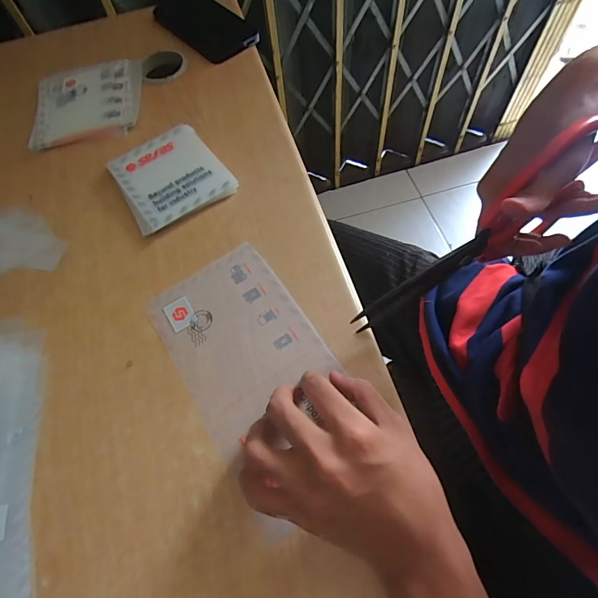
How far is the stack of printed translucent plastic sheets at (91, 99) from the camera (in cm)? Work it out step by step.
Endpoints: (28, 148), (141, 61)
True size ~ 16.7 cm
Apparent size = sqrt((141 - 28)**2 + (148 - 61)**2) = 143 px
Focal length ~ 380 px
Depth = focal length * true size / apparent size = 380 * 16.7 / 143 = 44.4 cm
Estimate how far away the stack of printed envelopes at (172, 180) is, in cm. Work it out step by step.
Endpoints: (133, 215), (226, 166)
True size ~ 10.7 cm
Apparent size = sqrt((226 - 133)**2 + (215 - 166)**2) = 105 px
Depth = focal length * true size / apparent size = 380 * 10.7 / 105 = 38.7 cm
